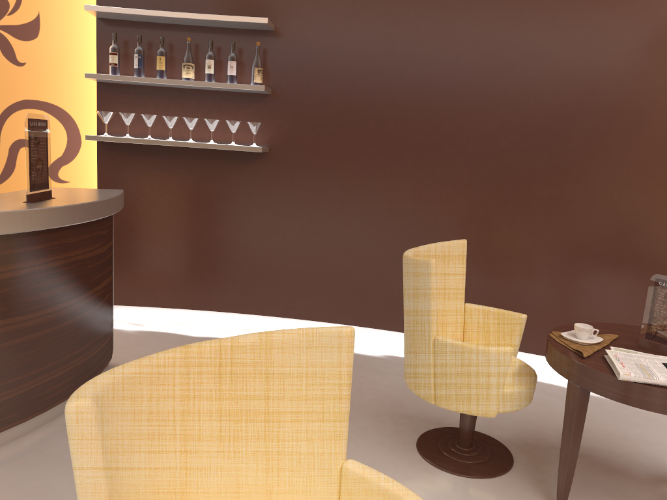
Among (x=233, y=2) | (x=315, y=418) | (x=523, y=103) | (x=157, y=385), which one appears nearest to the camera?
(x=157, y=385)

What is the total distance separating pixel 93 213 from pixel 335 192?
186 cm

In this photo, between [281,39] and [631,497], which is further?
[281,39]

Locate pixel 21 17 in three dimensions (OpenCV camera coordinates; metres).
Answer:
(-2.54, -1.89, 4.71)

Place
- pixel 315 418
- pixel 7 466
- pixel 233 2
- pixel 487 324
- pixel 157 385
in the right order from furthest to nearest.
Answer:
pixel 233 2 > pixel 487 324 > pixel 7 466 > pixel 315 418 > pixel 157 385

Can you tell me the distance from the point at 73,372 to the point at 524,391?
2.24 metres

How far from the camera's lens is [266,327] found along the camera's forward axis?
4.58m

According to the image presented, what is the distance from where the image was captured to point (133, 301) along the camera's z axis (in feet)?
14.9

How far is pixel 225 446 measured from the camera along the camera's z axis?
1420 mm

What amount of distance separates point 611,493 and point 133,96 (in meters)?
3.90

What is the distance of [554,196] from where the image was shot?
3.90 m

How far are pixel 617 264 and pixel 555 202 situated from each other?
57 cm

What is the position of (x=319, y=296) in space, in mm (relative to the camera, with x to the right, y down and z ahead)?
(-108, 360, 4464)

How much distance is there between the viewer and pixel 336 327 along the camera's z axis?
4.86ft

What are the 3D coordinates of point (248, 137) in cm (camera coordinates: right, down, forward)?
(-63, -84, 431)

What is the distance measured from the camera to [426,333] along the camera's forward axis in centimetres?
255

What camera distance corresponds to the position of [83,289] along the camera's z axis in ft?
9.89

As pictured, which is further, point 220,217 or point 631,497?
point 220,217

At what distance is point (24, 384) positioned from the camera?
2682 millimetres

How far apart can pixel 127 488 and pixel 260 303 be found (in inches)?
133

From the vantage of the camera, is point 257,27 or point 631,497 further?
point 257,27

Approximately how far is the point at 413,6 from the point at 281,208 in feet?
5.60

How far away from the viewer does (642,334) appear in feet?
8.44
